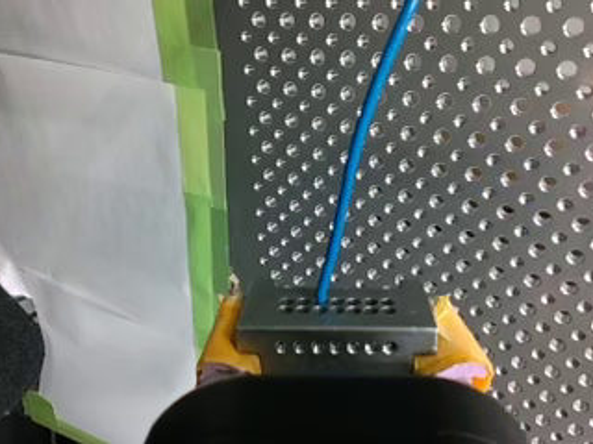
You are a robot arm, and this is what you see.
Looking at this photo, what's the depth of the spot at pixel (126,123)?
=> 447mm
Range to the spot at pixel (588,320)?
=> 316mm
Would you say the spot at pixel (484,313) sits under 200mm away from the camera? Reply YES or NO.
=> NO
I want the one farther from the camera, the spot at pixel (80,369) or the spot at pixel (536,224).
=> The spot at pixel (80,369)
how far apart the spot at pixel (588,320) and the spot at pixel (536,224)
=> 66mm
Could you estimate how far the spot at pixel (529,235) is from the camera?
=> 315mm
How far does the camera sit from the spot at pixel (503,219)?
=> 320mm
